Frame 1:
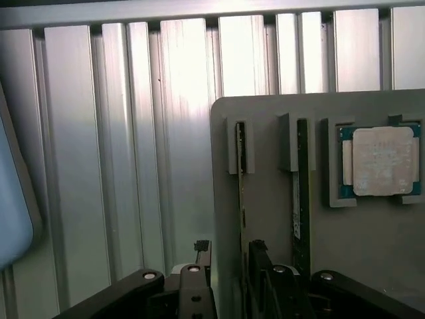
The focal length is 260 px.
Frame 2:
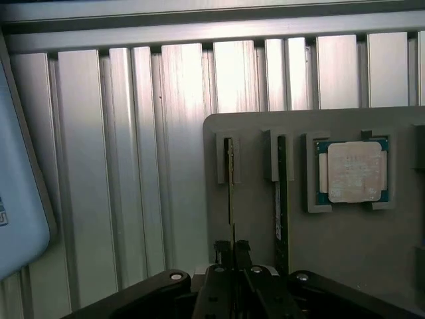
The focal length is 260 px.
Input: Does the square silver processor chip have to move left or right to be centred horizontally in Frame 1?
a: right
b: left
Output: b
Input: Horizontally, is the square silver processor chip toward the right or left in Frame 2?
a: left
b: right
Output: b
